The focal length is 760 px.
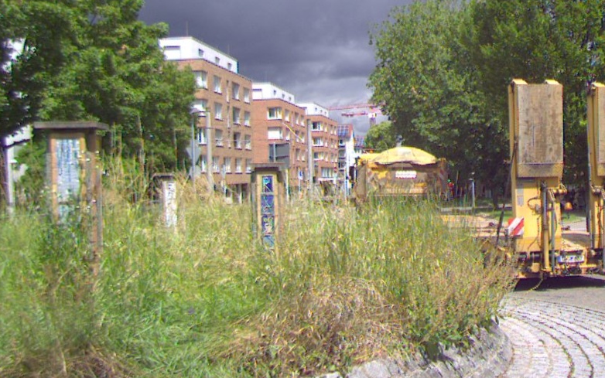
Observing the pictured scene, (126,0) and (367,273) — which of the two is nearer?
(367,273)

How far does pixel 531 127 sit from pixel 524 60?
7327 millimetres

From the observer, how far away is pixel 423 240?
678cm

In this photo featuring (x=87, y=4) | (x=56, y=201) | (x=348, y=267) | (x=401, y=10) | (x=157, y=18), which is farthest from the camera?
(x=401, y=10)

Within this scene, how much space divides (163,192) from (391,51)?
214ft

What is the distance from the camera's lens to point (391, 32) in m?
77.6

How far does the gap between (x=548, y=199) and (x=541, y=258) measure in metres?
0.97

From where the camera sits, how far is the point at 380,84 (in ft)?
243

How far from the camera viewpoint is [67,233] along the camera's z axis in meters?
5.56

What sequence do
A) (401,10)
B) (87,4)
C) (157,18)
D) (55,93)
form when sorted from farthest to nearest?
(401,10)
(87,4)
(157,18)
(55,93)

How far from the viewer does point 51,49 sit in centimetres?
3026

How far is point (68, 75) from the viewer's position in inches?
1143

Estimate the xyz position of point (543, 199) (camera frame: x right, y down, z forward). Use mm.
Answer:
(3972, 171, 12097)

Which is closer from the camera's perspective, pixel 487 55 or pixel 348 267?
pixel 348 267

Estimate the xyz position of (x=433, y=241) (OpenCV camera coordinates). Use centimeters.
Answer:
(113, 43, 642)

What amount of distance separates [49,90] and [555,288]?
73.4 feet

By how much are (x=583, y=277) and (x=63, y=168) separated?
9837 millimetres

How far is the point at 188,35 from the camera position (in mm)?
82227

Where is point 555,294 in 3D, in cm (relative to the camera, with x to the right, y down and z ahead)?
(366, 147, 1061)

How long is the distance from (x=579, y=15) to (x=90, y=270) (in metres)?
17.2

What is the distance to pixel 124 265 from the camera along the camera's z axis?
16.5 ft

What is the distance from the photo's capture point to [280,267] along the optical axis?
4.57 meters

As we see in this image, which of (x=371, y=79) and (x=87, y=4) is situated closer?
(x=87, y=4)
